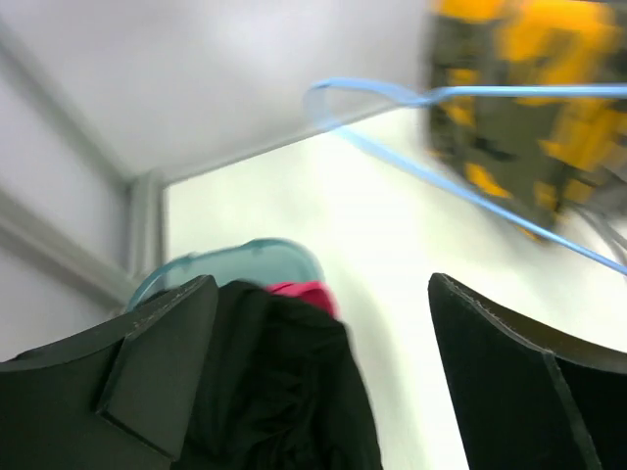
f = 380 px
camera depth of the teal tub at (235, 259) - 508mm
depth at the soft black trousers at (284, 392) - 335mm
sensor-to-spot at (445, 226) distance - 550mm
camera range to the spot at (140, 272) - 596mm
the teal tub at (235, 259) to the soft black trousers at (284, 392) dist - 218mm
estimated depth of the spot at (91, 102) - 591mm
